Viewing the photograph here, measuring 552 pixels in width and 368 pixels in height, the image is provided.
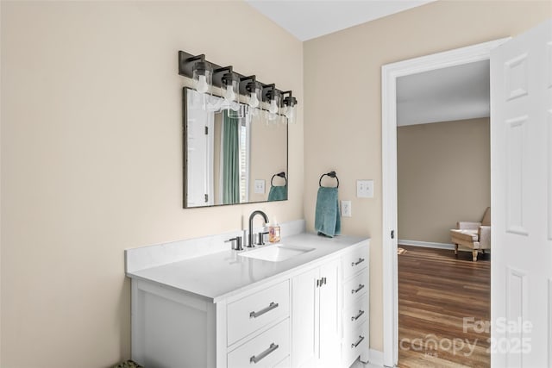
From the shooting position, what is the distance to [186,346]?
4.30 feet

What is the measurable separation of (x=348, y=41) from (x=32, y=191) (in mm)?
2190

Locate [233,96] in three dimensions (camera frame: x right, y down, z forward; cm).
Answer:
(-23, -48, 185)

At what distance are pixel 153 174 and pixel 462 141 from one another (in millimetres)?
6226

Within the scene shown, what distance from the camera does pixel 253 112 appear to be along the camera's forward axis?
2170 mm

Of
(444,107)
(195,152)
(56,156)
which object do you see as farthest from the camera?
(444,107)

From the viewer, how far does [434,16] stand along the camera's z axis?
216 centimetres

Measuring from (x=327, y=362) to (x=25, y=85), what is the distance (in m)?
1.91

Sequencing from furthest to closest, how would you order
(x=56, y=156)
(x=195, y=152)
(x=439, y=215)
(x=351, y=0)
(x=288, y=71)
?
(x=439, y=215) > (x=288, y=71) > (x=351, y=0) > (x=195, y=152) > (x=56, y=156)

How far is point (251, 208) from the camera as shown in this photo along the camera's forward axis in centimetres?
221

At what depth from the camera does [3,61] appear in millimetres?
1130

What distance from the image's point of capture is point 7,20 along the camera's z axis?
1145mm

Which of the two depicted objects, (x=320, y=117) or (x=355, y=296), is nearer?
(x=355, y=296)

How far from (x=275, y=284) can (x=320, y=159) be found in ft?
4.48

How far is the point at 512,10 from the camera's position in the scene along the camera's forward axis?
1905 millimetres

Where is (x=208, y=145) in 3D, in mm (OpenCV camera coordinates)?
(-371, -213, 1853)

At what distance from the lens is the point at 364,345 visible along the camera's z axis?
7.67 ft

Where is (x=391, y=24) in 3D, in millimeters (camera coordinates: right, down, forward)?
(790, -1095, 2320)

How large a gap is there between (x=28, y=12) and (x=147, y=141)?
0.63 metres

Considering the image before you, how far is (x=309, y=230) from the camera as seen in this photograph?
2705 mm

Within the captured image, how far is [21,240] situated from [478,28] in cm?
252

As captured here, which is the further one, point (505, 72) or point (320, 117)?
point (320, 117)

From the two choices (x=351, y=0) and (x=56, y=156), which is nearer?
(x=56, y=156)
